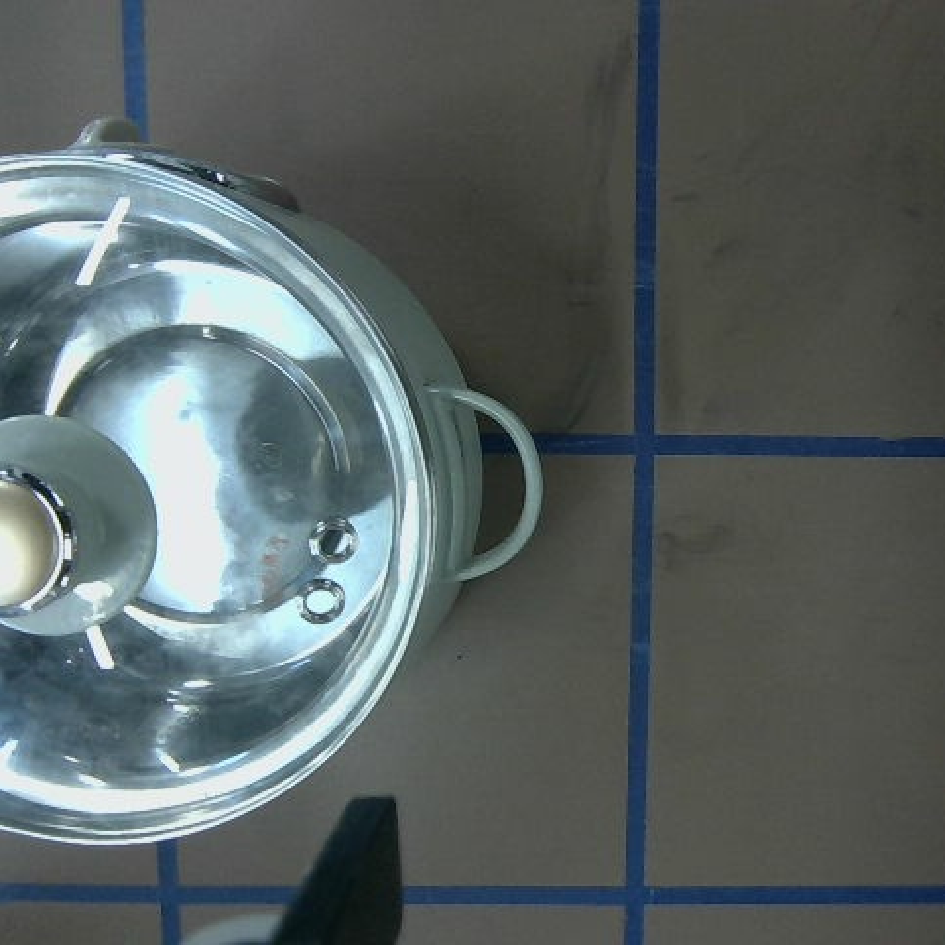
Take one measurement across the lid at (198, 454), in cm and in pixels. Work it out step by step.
Real size ~ 23.6 cm
Endpoints: (198, 184), (198, 827)
Size in the image = 827 - 184 = 643 px
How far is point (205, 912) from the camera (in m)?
0.49
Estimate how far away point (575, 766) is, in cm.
48.1
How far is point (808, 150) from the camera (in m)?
0.45
